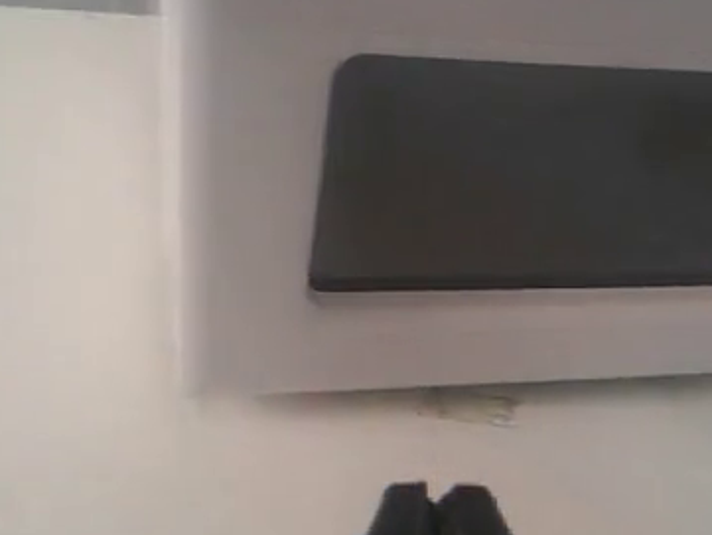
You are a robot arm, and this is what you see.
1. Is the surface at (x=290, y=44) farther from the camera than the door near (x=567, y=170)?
Nope
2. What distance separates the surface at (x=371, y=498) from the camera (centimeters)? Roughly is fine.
46 cm
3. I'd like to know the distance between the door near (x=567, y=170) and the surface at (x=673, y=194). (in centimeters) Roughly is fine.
6 cm
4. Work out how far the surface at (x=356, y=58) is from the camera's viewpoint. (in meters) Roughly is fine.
0.36 m
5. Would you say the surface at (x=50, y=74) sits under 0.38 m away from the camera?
Nope
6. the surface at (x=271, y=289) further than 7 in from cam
Yep
